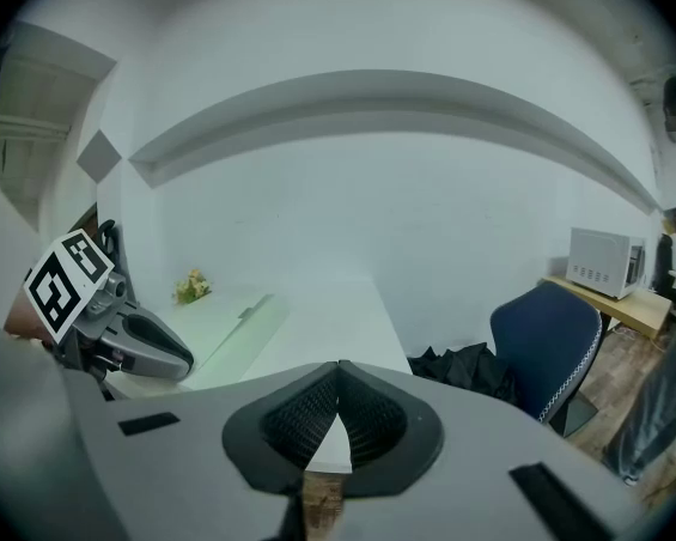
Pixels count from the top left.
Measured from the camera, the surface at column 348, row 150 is 590 mm away.
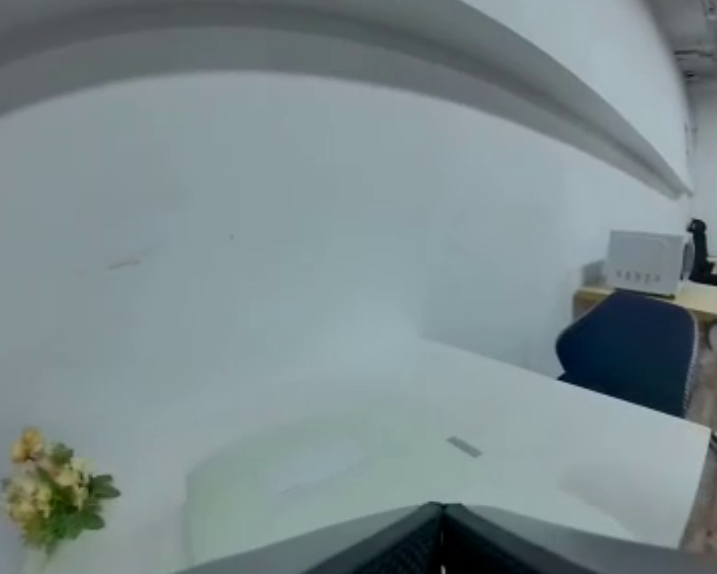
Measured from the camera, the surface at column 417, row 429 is 351 mm away.
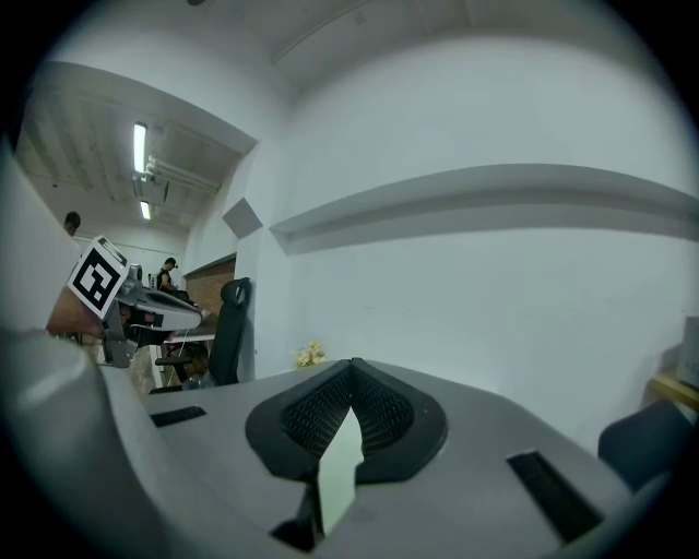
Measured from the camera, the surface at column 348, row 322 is 728 mm away.
